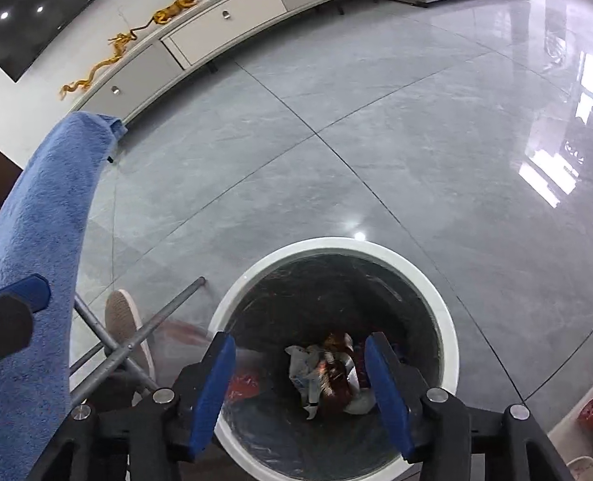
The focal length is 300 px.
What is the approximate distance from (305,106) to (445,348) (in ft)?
2.839

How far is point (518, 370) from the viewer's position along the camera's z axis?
35.3 cm

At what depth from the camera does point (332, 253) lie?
0.964 feet

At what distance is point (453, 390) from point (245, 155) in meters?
0.825

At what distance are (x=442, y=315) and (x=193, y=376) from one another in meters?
0.208

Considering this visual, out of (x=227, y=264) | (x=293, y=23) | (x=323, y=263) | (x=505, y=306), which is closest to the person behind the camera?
(x=323, y=263)

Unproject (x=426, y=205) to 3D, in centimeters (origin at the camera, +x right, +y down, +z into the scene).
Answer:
(26.7, -7.5, 56.6)

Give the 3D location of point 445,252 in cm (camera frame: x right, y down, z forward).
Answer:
(28.1, 1.8, 50.5)

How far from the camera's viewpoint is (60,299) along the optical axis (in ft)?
0.638

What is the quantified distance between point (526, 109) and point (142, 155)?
1.496 m

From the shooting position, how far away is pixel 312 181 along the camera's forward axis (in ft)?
2.325

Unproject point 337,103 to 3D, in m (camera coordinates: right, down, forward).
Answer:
(0.125, -0.429, 0.838)

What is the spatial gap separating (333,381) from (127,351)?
292 millimetres

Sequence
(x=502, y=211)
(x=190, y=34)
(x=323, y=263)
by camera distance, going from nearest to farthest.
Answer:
(x=323, y=263) < (x=502, y=211) < (x=190, y=34)

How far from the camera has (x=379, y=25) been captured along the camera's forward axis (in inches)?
41.91

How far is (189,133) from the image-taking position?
1099 mm

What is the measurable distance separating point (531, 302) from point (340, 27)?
140.9cm

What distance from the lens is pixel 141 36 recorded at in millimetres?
1104

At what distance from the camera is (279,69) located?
3.615 feet

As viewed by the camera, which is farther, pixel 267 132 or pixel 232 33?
pixel 232 33

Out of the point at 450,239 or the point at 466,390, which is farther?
the point at 450,239

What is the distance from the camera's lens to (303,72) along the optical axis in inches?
39.99

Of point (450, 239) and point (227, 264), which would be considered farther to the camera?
point (227, 264)
